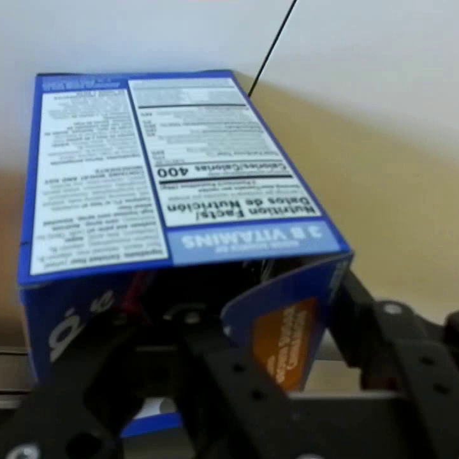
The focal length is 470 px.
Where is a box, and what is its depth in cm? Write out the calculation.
Position in the image: (171, 201)
Endpoints: (23, 221), (339, 233)
Size in pixels = √((339 - 23)² + (233 - 221)²) = 316 px
Real size ≈ 8.9 cm
Distance from the camera = focal length × real size / size in pixels = 470 × 8.9 / 316 = 13.2 cm
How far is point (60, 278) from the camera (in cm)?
11.3
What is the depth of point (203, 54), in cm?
22.9
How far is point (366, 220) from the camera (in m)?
0.333
